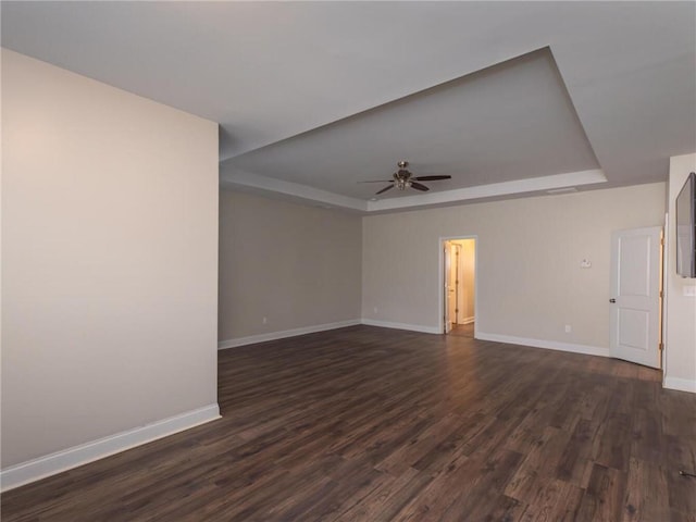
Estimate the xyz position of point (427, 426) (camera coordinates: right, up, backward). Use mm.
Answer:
(708, -1468, -3127)

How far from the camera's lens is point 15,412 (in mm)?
2268

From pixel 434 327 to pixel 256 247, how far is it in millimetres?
4102

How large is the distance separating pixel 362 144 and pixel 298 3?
2.54m

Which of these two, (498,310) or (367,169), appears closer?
(367,169)

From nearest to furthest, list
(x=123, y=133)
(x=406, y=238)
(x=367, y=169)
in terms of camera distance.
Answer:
1. (x=123, y=133)
2. (x=367, y=169)
3. (x=406, y=238)

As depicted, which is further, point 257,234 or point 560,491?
point 257,234

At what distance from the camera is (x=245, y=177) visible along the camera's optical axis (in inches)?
224

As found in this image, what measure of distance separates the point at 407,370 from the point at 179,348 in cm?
298

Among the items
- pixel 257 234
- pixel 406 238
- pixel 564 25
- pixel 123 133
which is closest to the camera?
pixel 564 25

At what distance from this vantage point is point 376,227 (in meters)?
8.66

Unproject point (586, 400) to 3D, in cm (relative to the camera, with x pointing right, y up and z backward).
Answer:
(255, -149, -378)

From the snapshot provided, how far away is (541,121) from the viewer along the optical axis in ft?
11.7

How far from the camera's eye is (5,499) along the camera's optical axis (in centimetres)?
210

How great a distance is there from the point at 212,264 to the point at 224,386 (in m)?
1.67

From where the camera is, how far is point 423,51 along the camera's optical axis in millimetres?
2164

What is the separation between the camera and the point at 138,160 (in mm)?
2842

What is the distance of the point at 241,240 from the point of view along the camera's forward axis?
639 centimetres

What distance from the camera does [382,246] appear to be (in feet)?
28.1

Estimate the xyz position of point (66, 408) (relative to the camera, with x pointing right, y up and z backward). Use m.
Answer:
(-1.97, -1.03, -2.47)

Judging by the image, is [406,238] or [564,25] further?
[406,238]

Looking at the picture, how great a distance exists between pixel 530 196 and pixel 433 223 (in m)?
2.00

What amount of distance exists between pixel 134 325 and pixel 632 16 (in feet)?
12.2
